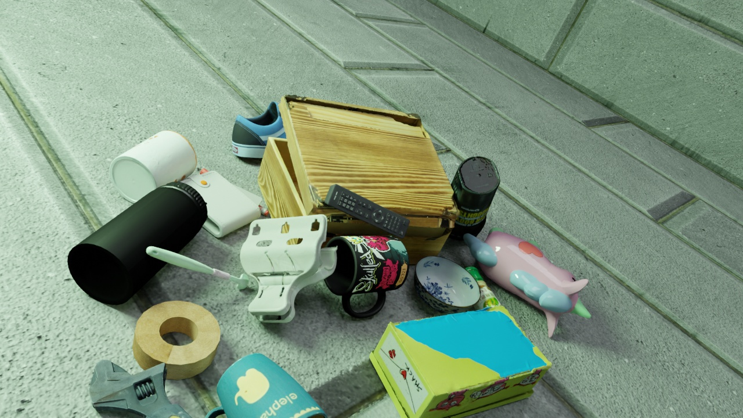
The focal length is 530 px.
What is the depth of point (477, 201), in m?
0.914
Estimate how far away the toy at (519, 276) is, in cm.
93.1
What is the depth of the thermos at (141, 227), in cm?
70.0
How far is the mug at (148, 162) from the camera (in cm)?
81.8
